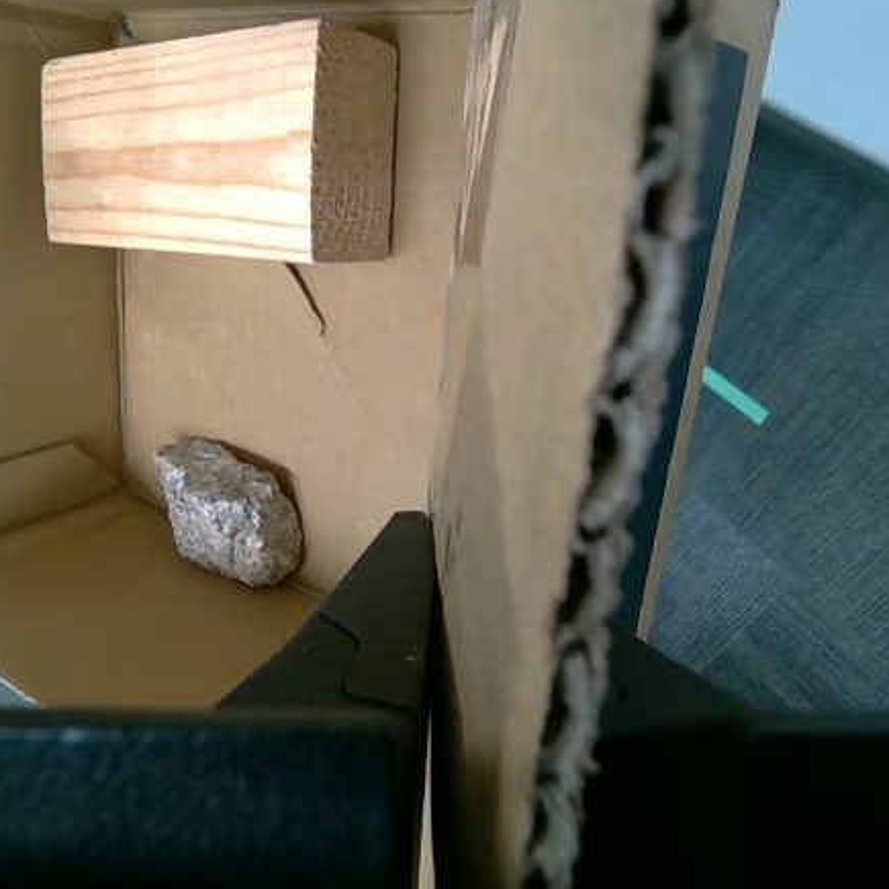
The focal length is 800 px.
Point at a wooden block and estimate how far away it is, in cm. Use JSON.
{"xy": [240, 142], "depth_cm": 21.1}
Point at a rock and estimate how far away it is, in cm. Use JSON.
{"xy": [236, 526], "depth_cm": 28.2}
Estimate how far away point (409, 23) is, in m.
0.214
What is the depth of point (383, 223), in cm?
22.7
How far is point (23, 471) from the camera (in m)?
0.308
